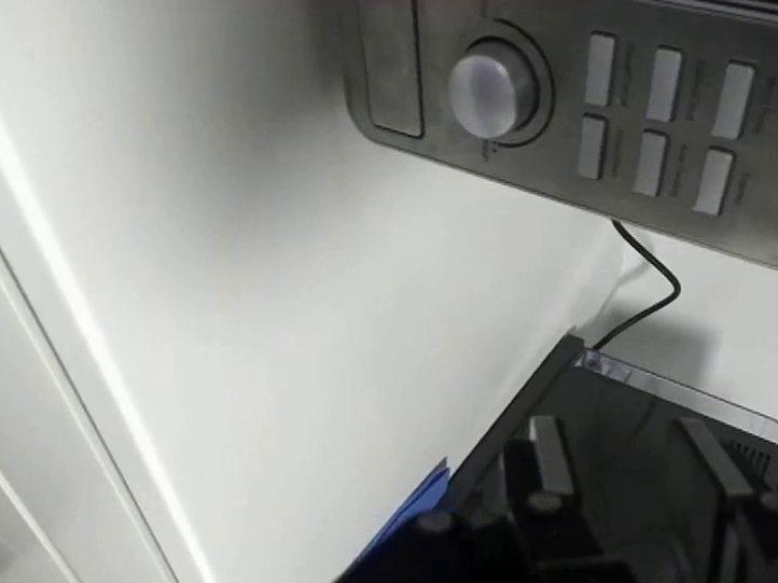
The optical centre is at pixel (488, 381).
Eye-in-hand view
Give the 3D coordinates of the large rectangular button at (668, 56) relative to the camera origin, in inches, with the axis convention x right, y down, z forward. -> [2.1, -3.7, 9.1]
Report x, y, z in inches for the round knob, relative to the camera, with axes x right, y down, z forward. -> [0.0, -3.9, 10.1]
